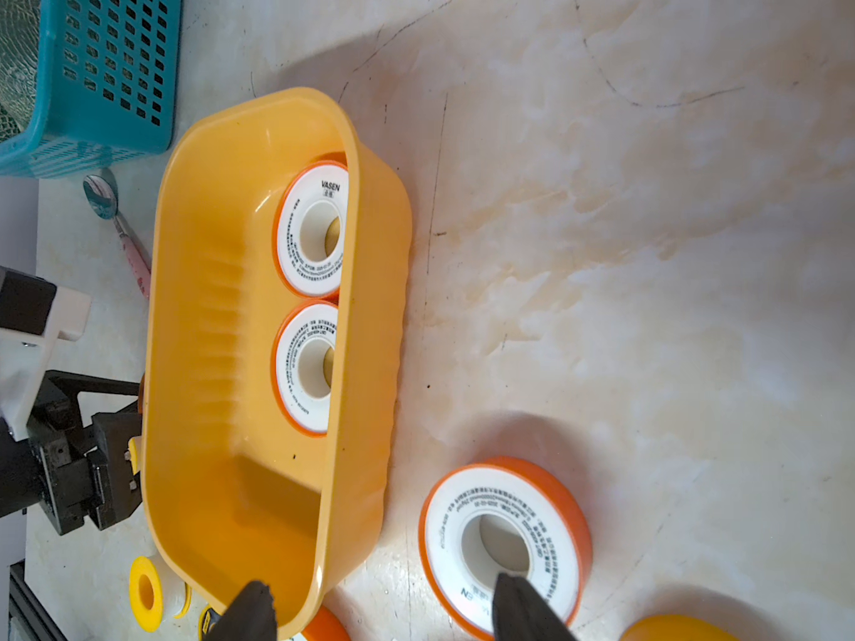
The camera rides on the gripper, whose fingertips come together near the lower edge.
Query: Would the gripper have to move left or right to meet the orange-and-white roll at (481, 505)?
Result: My answer: right.
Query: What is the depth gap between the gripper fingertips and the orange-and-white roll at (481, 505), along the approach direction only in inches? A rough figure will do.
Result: Looks like 3 inches.
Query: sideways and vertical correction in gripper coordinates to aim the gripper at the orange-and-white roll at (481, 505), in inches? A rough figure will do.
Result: Shift 2 inches to the right and 2 inches down.
